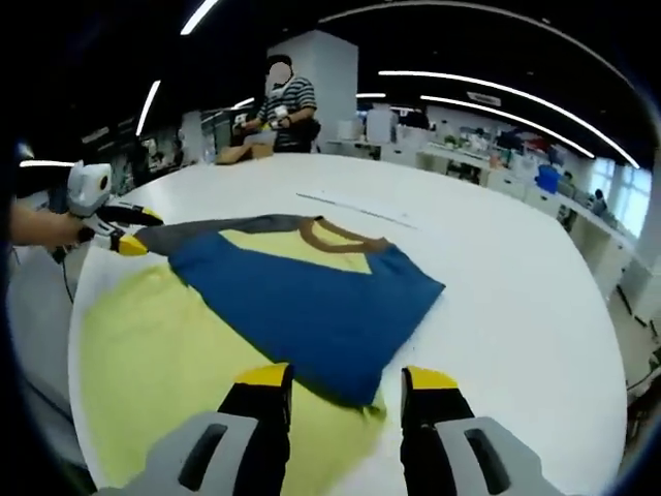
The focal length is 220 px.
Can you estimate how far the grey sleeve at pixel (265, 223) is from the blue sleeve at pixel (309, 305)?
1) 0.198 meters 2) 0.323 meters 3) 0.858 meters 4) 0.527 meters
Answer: 1
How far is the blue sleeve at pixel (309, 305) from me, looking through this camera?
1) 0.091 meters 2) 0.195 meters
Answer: 2
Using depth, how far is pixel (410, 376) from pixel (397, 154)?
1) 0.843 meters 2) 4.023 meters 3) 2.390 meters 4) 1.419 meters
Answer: 3
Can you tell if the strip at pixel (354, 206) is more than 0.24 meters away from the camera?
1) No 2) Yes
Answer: 2
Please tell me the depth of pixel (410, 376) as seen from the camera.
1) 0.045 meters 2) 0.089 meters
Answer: 2
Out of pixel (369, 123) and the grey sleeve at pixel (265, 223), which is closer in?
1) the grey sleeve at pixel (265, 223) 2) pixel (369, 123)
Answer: 1
